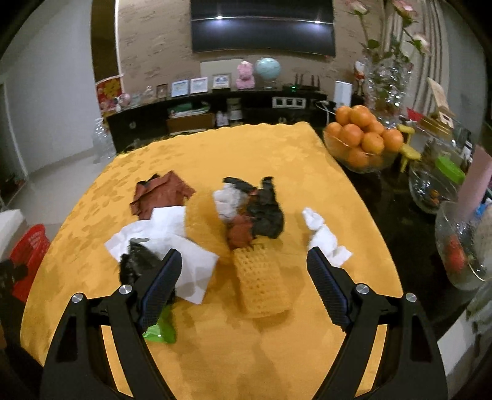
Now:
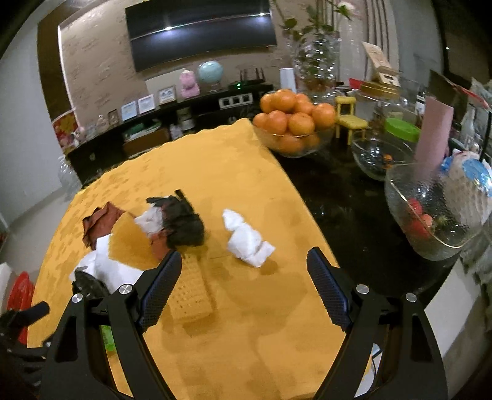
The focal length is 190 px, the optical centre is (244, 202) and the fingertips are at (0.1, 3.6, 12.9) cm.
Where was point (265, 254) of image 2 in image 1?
[343, 258]
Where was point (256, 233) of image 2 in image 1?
[333, 236]
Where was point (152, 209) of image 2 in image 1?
[229, 190]
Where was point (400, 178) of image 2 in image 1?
[447, 214]
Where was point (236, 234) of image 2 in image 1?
[319, 233]
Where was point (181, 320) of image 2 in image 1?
[252, 314]
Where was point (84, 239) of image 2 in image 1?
[133, 205]
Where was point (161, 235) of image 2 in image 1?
[246, 219]
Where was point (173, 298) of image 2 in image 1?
[248, 290]
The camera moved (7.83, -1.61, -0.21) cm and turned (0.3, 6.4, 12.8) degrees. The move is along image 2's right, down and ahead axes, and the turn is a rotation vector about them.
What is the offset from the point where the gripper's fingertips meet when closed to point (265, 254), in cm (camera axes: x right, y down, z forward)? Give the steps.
Match in image 1: (343, 258)
Lens distortion: too large to triangulate
Estimated depth ≈ 20.0 cm
Right of the camera ≈ 2.2 cm
Down from the camera ≈ 5.7 cm
From the fingertips = (right, down, depth) - fingertips = (2.2, 5.7, 20.0) - (0.1, 3.6, 12.9) = (2.1, 2.1, 7.1) cm
Between the fingers? no
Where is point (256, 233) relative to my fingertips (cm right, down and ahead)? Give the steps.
Match in image 1: (333, 236)
Lens distortion: too large to triangulate
Estimated depth ≈ 22.4 cm
Right of the camera = (x - centre x) * depth / focal length = (256 - 244) * 22.4 / 190 = 1.4 cm
Down from the camera = (y - centre y) * depth / focal length = (233 - 202) * 22.4 / 190 = 3.7 cm
From the fingertips = (right, down, depth) - fingertips = (1.4, 3.7, 22.4) - (0.1, 3.6, 12.9) = (1.3, 0.1, 9.5) cm
Between the fingers? no
